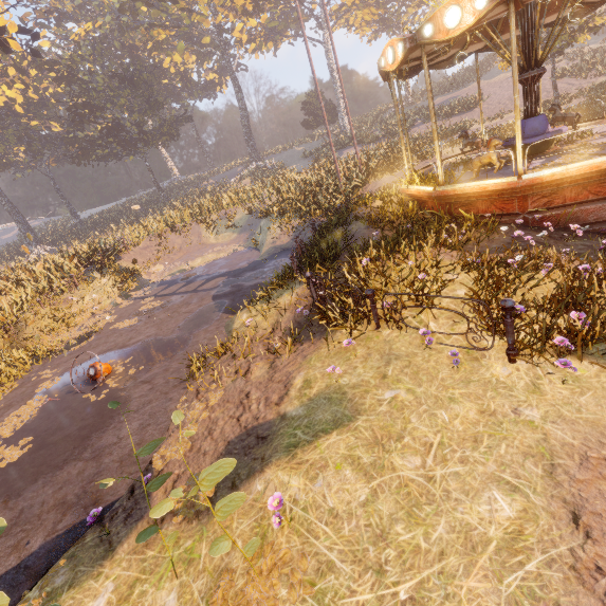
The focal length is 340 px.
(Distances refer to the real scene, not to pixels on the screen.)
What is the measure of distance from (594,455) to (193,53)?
201ft

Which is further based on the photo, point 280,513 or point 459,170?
point 459,170

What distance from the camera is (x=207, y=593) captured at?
129 inches

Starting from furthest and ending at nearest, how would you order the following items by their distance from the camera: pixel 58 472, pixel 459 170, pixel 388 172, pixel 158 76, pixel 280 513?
pixel 158 76 → pixel 388 172 → pixel 459 170 → pixel 58 472 → pixel 280 513

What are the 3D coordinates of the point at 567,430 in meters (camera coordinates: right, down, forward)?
(2.64, 1.27, 3.40)

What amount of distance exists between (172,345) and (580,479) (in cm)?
892

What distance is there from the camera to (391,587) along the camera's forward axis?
2705mm

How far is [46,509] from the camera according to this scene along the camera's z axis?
17.5 feet

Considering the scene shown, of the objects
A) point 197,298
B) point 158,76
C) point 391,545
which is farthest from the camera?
point 158,76

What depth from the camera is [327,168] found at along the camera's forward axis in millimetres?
22183

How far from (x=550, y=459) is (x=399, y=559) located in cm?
170

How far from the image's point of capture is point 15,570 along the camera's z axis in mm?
4505

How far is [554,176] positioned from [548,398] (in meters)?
5.66

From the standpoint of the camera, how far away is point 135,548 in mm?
4114

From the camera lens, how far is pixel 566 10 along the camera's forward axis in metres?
8.82

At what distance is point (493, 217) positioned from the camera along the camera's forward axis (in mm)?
8204

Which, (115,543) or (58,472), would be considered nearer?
(115,543)

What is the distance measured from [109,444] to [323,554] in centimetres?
493

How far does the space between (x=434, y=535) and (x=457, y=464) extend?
743 mm

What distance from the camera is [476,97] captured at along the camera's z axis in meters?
28.0

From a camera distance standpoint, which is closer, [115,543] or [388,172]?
[115,543]

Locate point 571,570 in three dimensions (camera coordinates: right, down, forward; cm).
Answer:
(193, 192, 248)

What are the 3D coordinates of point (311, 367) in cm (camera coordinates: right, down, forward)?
(15, 109, 580)
